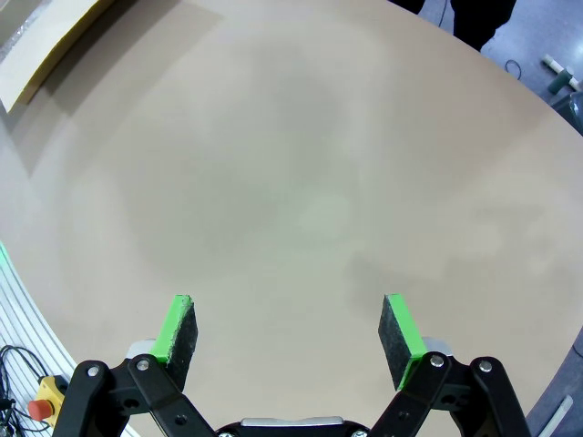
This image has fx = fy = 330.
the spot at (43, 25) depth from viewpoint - 44.0 centimeters
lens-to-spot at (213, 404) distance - 28.9 centimeters
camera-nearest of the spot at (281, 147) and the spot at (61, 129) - the spot at (281, 147)
